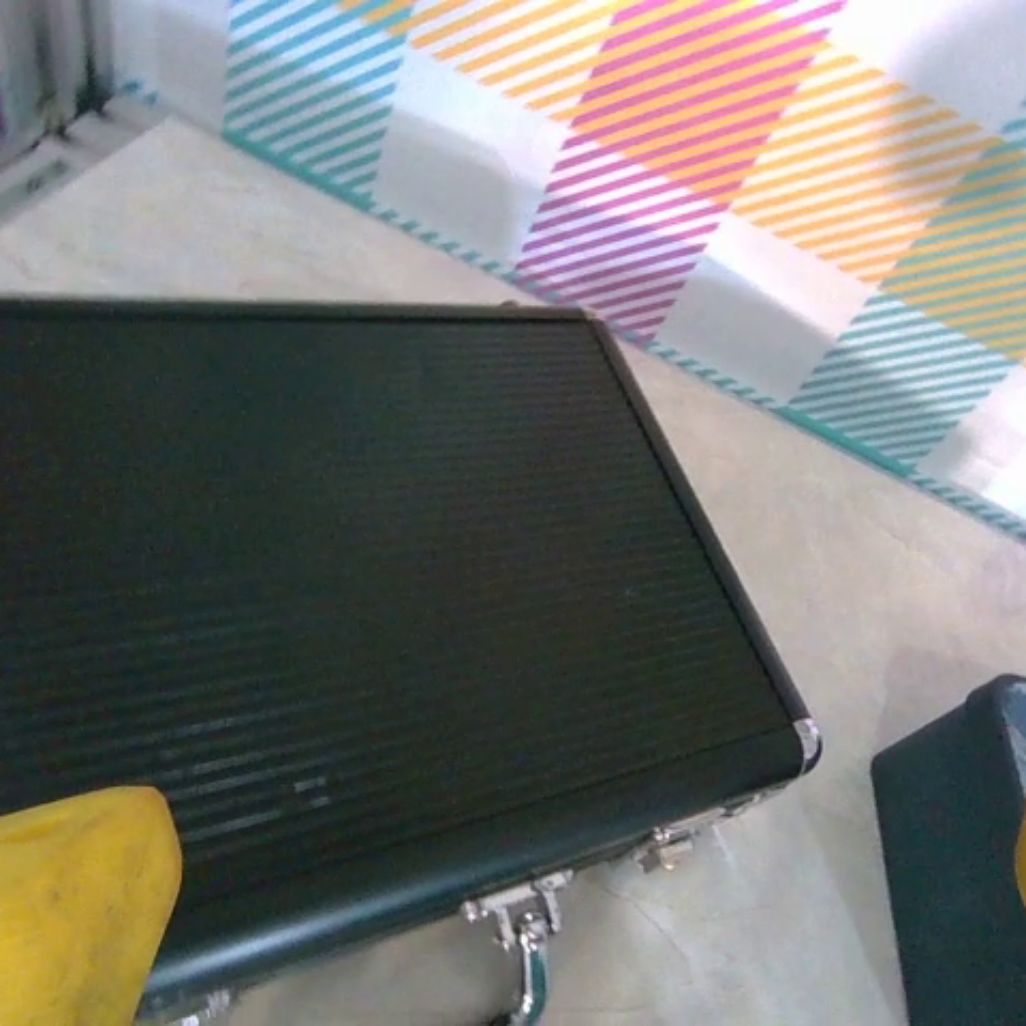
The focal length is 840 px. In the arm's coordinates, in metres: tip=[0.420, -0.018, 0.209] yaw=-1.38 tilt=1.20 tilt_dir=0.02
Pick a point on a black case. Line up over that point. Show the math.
Black case: pixel (366, 578)
Where the gripper would land: (369, 1022)
Error right in the image ≈ -0.019 m
Error up in the image ≈ 0.109 m
Image right, in the arm's axes = (cos(yaw), sin(yaw)) = (cos(-1.38), sin(-1.38)) = (0.190, -0.982)
Image up, in the arm's axes = (-sin(yaw), cos(yaw)) = (0.982, 0.190)
Move = error right × image right + error up × image up = -0.019 × (0.190, -0.982) + 0.109 × (0.982, 0.190) = (0.103, 0.039) m
New position = tip + move = (0.420, -0.018) + (0.103, 0.039) = (0.523, 0.021) m
Length of the move = √(0.103² + 0.039²) = 0.110 m
Lined up before the move (within 0.02 m)? 0.110 ≥ 0.02, so no
